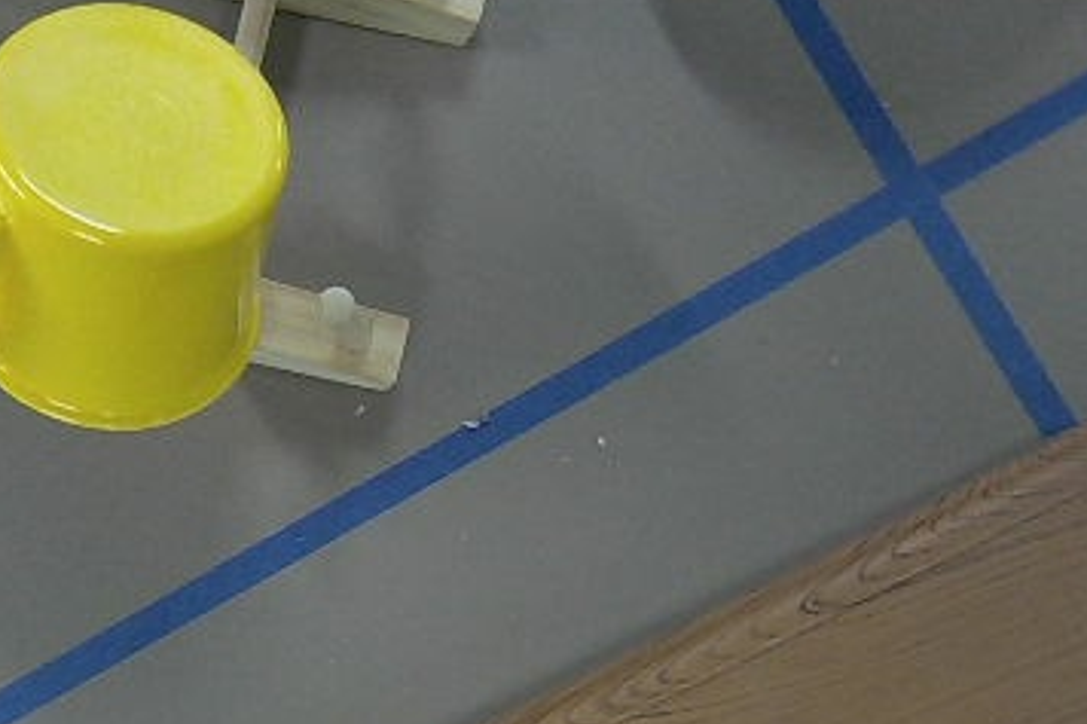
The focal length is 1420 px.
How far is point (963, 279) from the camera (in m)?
0.387
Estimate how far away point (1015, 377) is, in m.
0.384
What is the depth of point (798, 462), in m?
0.387
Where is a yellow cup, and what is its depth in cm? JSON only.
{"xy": [105, 242], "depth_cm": 28.7}
